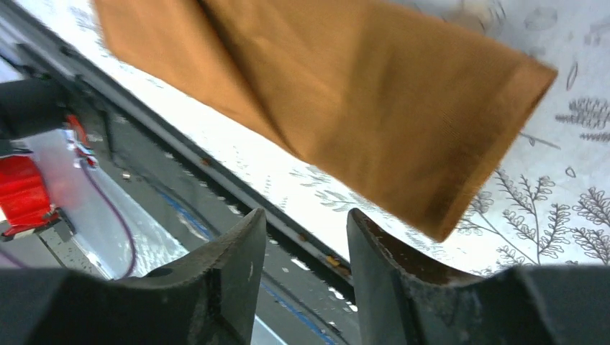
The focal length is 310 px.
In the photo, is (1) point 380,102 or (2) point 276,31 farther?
(2) point 276,31

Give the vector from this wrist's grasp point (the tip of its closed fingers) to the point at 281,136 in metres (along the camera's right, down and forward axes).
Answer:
(-0.014, -0.040, 0.022)

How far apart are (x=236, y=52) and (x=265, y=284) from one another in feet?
0.673

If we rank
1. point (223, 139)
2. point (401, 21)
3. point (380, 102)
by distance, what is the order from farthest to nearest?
point (223, 139) → point (380, 102) → point (401, 21)

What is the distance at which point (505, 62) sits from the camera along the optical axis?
88 millimetres

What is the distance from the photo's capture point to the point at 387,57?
115mm

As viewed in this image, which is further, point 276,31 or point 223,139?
point 223,139

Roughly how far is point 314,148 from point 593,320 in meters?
0.139

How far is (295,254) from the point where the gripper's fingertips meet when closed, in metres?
0.106

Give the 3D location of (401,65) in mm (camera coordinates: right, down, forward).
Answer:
(34, -40, 112)

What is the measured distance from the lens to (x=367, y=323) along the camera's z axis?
10.4 cm

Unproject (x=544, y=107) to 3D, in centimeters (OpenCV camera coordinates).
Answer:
(8.7, -2.5, 11.3)

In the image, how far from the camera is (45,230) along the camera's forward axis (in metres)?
0.842

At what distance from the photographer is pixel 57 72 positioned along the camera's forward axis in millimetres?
367

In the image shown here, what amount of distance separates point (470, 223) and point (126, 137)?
1.097ft

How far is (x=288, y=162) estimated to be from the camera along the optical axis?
0.204 m

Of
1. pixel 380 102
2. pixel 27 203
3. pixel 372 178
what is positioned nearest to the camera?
pixel 380 102

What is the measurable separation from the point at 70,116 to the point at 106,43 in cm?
20.0

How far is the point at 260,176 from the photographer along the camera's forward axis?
228 mm

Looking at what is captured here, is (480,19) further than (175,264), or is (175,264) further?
(480,19)

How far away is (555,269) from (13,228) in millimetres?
999

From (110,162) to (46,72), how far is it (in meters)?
0.128

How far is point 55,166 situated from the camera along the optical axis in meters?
0.573

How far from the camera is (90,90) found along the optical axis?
339 mm

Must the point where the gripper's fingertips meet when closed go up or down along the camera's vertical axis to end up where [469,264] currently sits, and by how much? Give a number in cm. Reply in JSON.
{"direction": "down", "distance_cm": 2.7}

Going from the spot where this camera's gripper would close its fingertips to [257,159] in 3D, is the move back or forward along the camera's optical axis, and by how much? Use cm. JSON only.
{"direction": "forward", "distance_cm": 7.1}

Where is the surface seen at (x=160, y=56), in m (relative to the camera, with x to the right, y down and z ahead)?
(-0.097, -0.079, 0.203)
